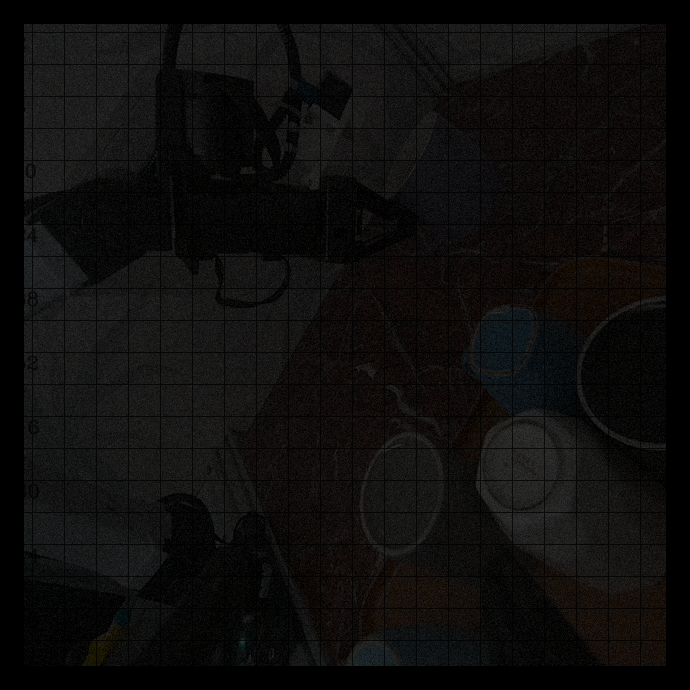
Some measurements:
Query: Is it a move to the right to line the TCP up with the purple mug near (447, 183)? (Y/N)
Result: Y
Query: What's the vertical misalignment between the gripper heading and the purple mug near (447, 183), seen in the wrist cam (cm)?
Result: up: 1.7 centimeters
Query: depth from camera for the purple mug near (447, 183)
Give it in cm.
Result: 38.1 centimeters
